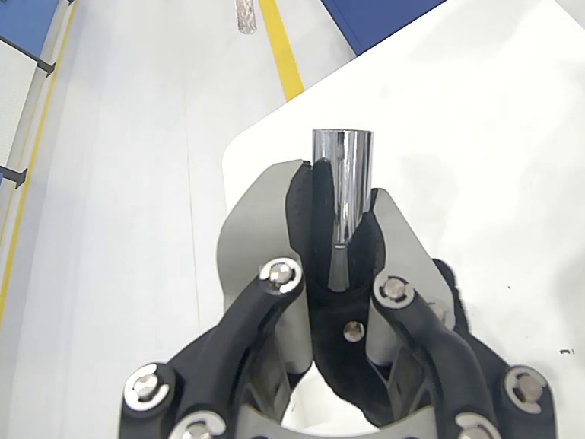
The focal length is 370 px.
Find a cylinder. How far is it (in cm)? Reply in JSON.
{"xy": [347, 151], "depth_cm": 10.9}
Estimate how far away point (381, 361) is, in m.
0.090
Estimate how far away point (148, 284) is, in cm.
161.1
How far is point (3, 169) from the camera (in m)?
2.691
